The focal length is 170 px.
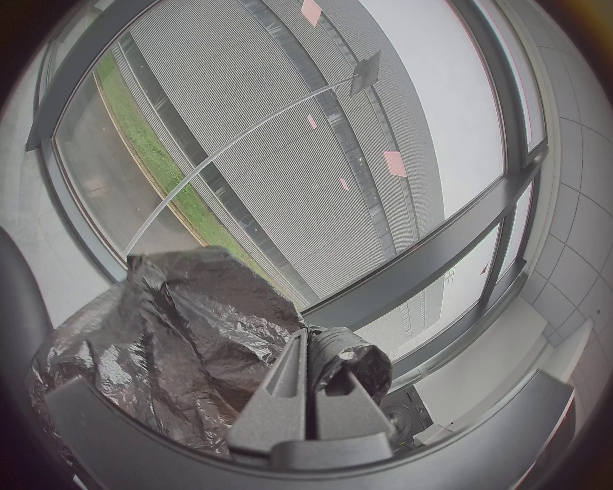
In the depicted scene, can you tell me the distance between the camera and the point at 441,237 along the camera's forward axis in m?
0.620

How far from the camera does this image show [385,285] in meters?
0.608

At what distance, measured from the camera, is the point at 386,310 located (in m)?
0.562

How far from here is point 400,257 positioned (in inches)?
26.16

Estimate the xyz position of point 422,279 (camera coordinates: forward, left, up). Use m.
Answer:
(0.542, -0.440, -0.130)

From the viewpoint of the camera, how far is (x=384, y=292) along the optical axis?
1.929 ft

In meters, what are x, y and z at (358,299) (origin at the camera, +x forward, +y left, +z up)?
(0.622, -0.207, -0.215)

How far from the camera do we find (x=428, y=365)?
1.378m

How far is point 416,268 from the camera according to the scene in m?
0.590

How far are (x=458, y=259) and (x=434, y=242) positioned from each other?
0.130 metres

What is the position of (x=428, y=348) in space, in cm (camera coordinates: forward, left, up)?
(135.2, -132.5, -112.4)

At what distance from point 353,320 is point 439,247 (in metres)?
0.481

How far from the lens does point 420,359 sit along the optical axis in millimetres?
1331

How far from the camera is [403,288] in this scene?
1.838 ft
